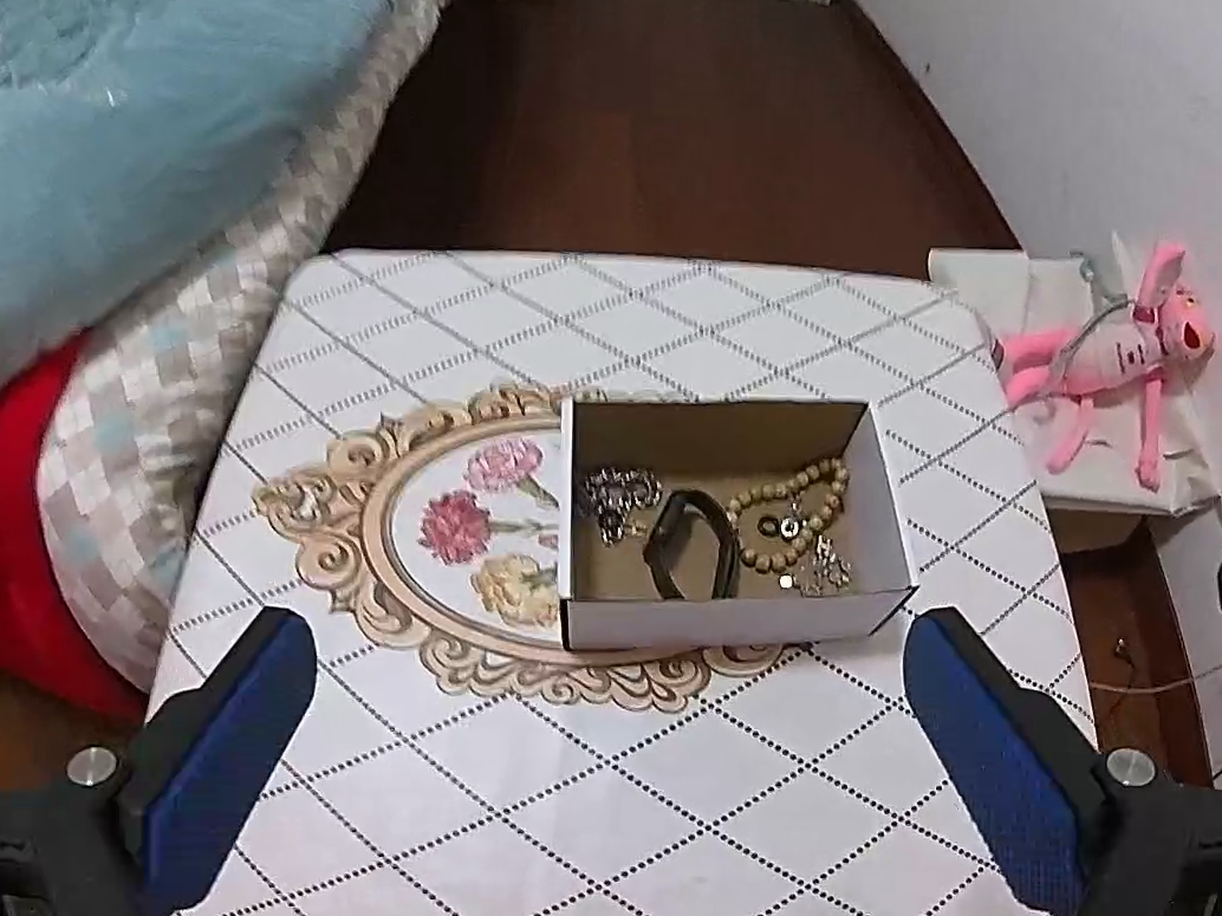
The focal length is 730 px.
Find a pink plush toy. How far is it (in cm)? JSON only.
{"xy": [1132, 342], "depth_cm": 75.9}
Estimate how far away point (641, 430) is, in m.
0.418
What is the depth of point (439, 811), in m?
0.321
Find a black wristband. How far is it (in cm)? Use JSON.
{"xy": [667, 534], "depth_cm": 39.2}
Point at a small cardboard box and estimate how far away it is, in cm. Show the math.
Location: (719, 448)
Edges: (737, 402), (738, 644)
Apparent size = sqrt((738 - 737)**2 + (644 - 402)**2) = 242 px
Physical size ~ 13.6 cm
Depth = focal length * physical size / apparent size = 730 * 13.6 / 242 = 41.0 cm
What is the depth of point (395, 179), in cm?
136.8
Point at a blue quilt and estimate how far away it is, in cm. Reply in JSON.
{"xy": [96, 102], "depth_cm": 43.1}
